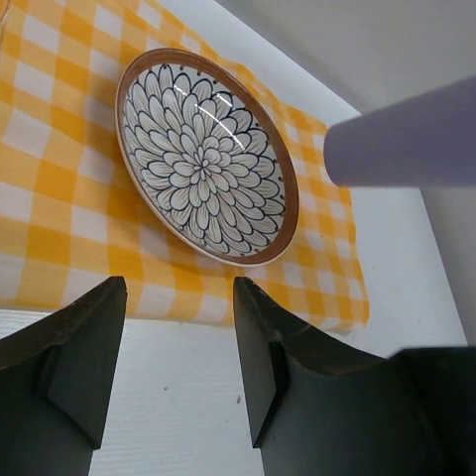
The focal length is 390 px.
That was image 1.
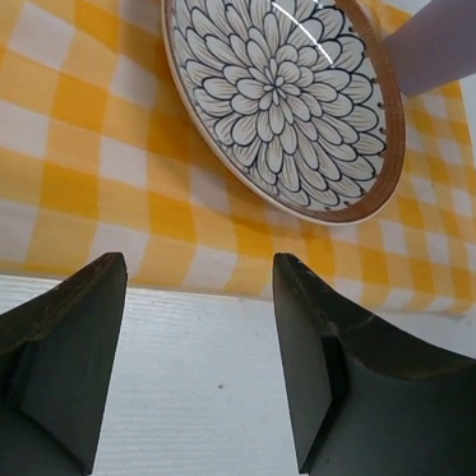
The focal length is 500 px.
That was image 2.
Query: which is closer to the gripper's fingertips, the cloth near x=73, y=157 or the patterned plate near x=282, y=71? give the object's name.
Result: cloth
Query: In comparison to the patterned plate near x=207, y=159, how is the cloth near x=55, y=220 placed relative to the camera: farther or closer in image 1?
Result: closer
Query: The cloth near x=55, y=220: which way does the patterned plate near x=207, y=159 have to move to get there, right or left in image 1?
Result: left
